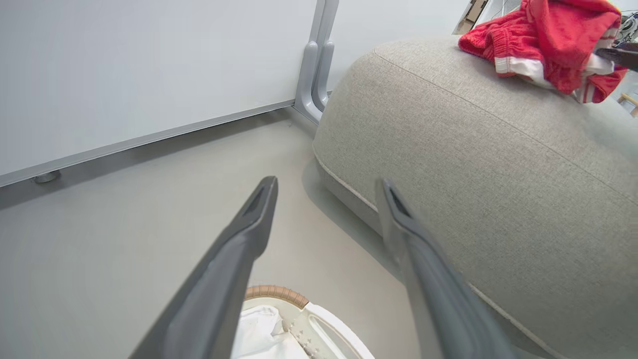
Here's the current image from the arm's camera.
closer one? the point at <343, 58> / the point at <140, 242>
The point at <140, 242>.
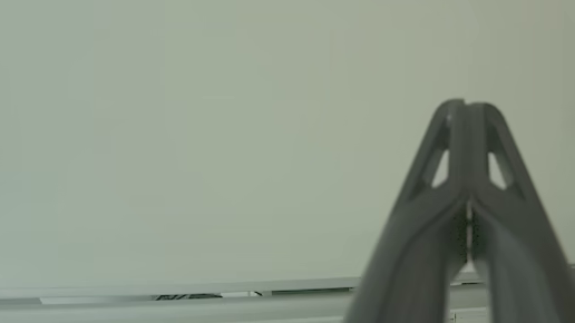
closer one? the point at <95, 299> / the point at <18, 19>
The point at <18, 19>.
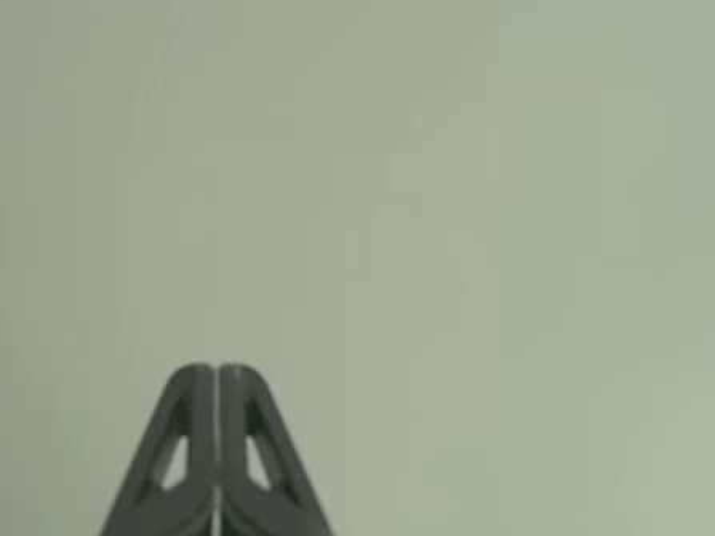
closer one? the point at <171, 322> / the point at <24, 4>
The point at <24, 4>.
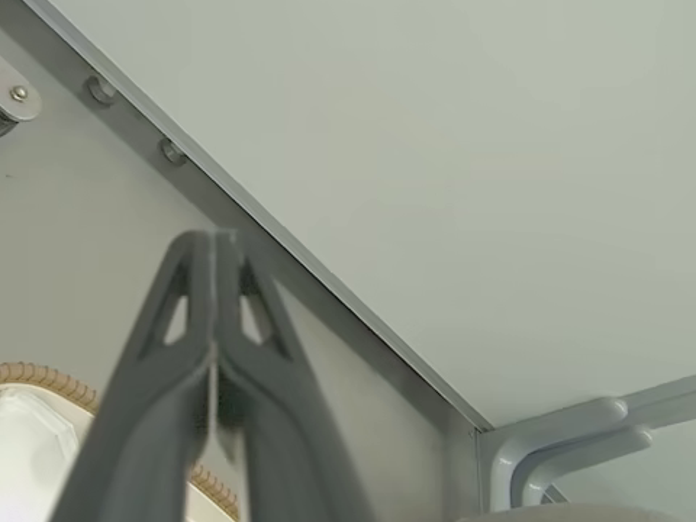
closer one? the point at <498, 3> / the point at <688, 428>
The point at <498, 3>.
